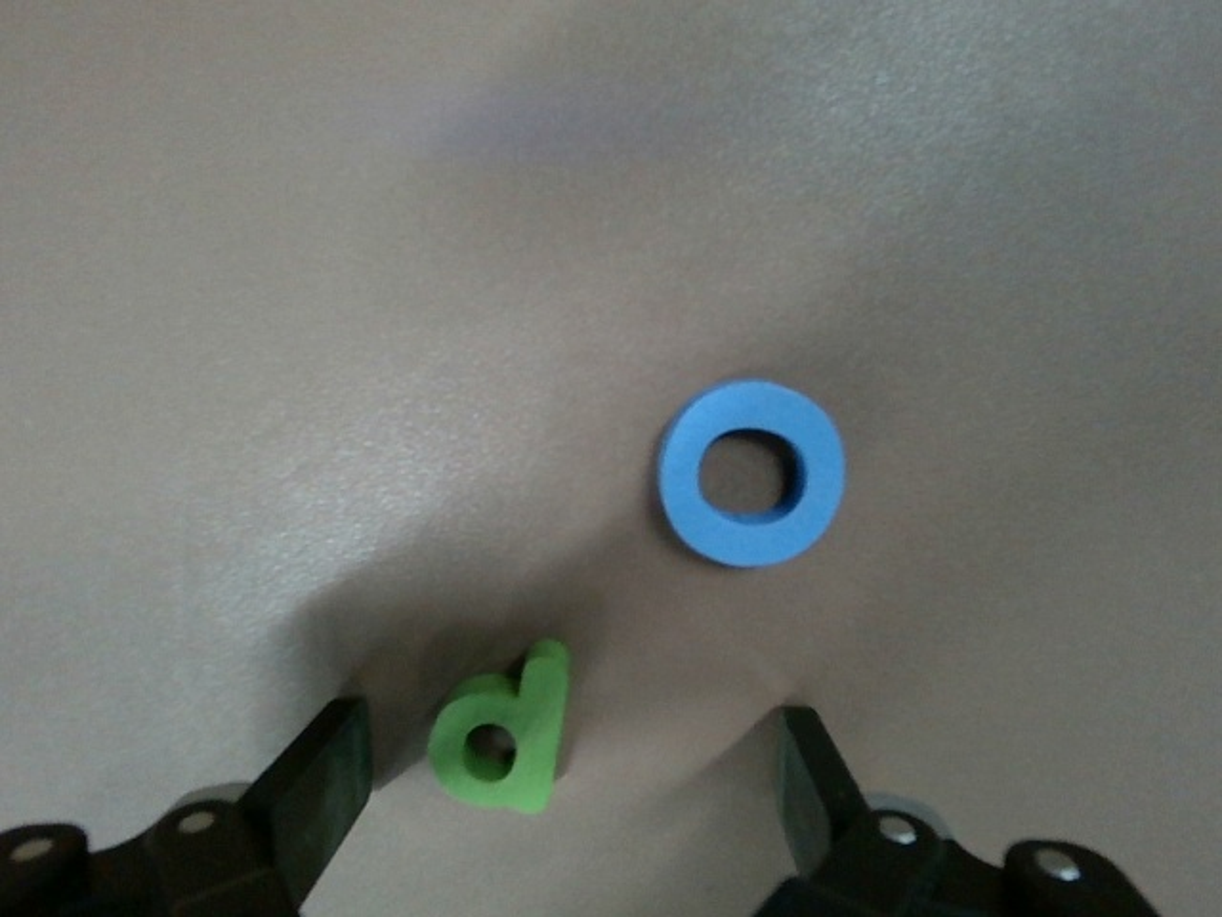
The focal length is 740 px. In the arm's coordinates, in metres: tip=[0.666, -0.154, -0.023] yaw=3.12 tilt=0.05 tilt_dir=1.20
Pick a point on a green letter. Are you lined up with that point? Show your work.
Green letter: pixel (527, 707)
Where the gripper would land: (570, 746)
Gap right in the picture ≈ -0.005 m
Gap up in the picture ≈ 0.022 m
Picture right, in the arm's axes = (cos(yaw), sin(yaw)) = (cos(3.12), sin(3.12)) = (-1.000, 0.022)
Picture up, in the arm's axes = (-sin(yaw), cos(yaw)) = (-0.022, -1.000)
Move = gap right × picture right + gap up × picture up = -0.005 × (-1.000, 0.022) + 0.022 × (-0.022, -1.000) = (0.005, -0.022) m
Target = tip + move = (0.666, -0.154) + (0.005, -0.022) = (0.671, -0.176) m
Length of the move = √(0.005² + (-0.022)²) = 0.023 m
Lined up (within 0.02 m)? 0.023 ≥ 0.02, so no
